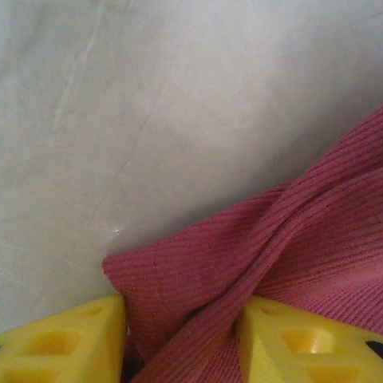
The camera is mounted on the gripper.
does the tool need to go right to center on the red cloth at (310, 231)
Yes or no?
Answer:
yes
